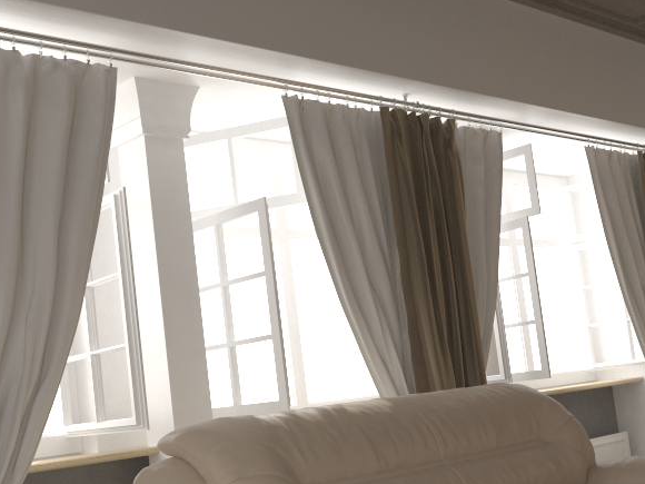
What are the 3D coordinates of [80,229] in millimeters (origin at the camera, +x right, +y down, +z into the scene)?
(-829, -42, 3364)

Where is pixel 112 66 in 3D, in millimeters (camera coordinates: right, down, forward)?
(-823, -687, 3890)

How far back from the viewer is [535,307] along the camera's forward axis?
18.2 feet

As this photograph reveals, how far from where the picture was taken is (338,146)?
441 cm

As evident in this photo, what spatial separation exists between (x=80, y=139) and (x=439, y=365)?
6.06 feet

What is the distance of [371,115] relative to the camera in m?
4.58

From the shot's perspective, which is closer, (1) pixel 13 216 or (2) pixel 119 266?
(1) pixel 13 216

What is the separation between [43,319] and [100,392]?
2.43 ft

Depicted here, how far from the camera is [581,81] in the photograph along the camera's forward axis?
5.64 metres

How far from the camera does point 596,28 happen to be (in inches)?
231

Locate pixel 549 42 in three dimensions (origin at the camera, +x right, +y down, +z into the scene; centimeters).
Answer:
(123, -108, 548)

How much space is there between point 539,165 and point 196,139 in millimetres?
2936

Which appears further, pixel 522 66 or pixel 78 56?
pixel 522 66

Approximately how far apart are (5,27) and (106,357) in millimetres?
1466

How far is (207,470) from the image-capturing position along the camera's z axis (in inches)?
108

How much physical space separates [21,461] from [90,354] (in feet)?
2.77

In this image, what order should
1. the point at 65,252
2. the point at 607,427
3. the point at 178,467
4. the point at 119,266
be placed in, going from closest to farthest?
the point at 178,467
the point at 65,252
the point at 119,266
the point at 607,427

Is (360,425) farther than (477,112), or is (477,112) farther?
(477,112)

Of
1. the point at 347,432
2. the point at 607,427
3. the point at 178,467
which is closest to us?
the point at 178,467

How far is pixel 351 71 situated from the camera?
4.33 metres

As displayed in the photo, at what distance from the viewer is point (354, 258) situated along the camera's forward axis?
4302 mm

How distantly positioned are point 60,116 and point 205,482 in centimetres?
139

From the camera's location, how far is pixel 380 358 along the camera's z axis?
4.30 meters
